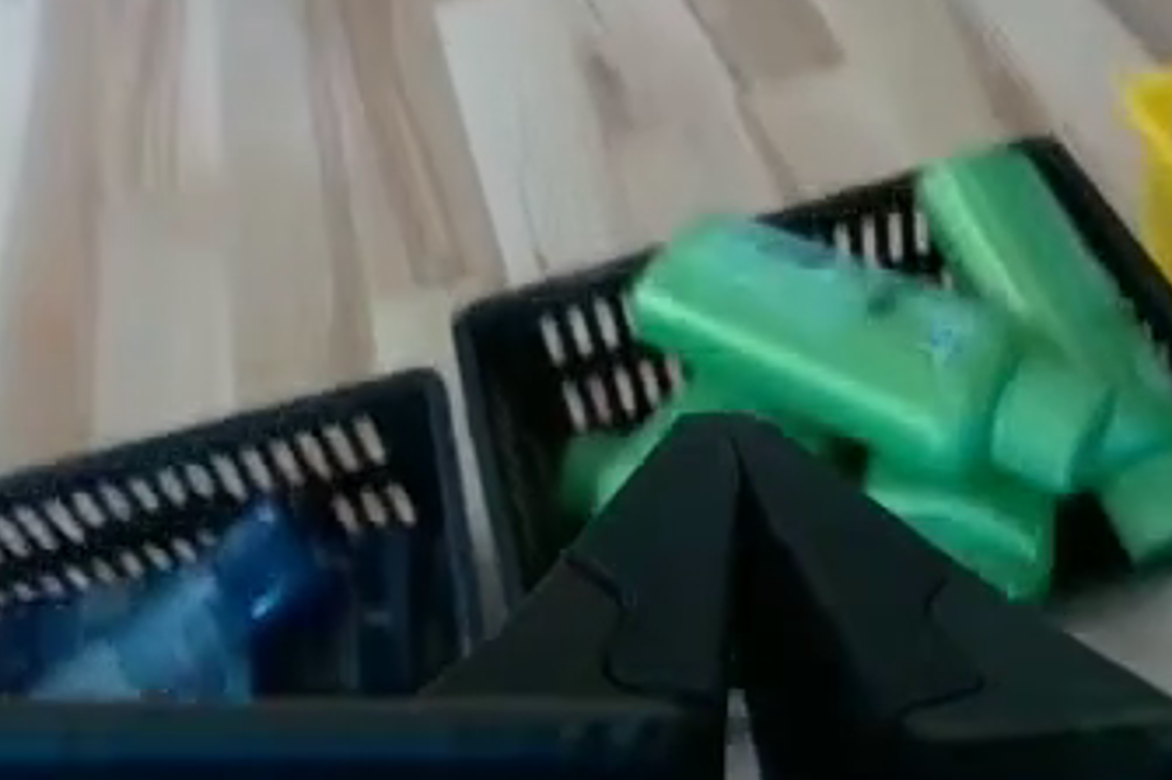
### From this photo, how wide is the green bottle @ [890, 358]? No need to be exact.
4cm

